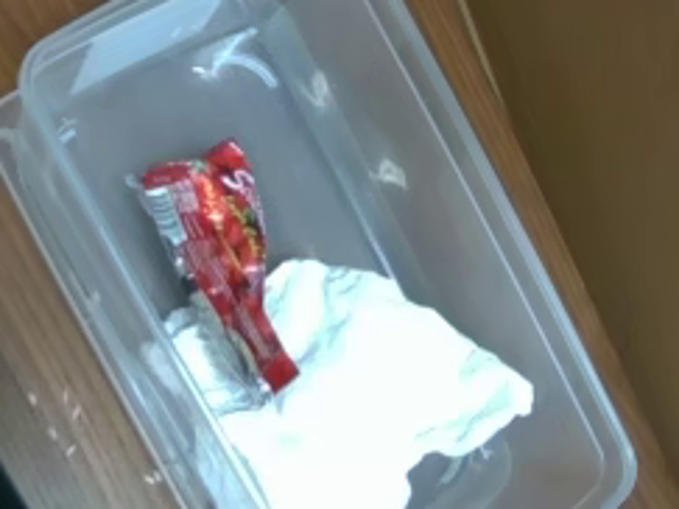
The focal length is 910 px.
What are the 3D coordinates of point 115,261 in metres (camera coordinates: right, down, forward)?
(-0.094, 0.003, 0.374)

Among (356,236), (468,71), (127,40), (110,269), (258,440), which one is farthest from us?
(468,71)

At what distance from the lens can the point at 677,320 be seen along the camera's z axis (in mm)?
582

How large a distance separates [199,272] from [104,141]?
88mm

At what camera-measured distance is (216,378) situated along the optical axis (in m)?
0.454

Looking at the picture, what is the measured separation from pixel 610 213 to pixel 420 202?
0.153m

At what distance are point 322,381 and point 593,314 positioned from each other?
0.235 m

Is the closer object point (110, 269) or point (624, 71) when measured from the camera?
point (110, 269)

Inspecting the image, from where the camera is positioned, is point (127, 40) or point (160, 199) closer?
point (127, 40)

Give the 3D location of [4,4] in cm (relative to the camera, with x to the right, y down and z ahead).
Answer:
(-17.4, -13.0, 46.2)

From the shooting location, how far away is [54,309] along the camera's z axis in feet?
1.461

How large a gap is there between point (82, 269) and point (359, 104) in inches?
6.74

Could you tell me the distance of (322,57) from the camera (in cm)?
50.7

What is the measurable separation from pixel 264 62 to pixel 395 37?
96mm

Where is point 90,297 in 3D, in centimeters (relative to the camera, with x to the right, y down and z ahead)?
(-12.7, 2.1, 45.0)

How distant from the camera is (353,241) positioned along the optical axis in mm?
532

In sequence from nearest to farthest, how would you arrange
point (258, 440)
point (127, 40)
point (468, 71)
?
point (127, 40) → point (258, 440) → point (468, 71)

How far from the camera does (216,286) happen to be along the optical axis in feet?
1.488

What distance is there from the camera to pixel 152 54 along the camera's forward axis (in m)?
0.467

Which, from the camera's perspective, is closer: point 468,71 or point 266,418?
point 266,418

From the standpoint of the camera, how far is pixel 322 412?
1.520 ft

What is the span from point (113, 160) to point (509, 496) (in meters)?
0.287

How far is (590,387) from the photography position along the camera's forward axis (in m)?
0.470
